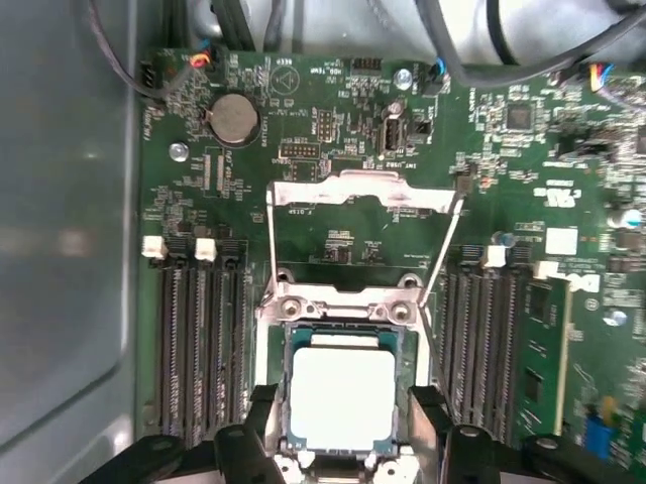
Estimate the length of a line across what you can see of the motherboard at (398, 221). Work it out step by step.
Actual span ≈ 17.2 cm
Edge pixels: (383, 454), (409, 61)
Span in pixels = √((409 - 383)² + (454 - 61)²) = 394 px
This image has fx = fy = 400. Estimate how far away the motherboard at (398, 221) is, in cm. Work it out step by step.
Distance = focal length × actual span / span in pixels = 400 × 17.2 / 394 = 17.5 cm
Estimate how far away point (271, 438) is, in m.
0.117
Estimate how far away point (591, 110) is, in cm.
17.6
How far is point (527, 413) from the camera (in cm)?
16.6
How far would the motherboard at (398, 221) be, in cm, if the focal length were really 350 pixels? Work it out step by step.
Distance = focal length × actual span / span in pixels = 350 × 17.2 / 394 = 15.3 cm
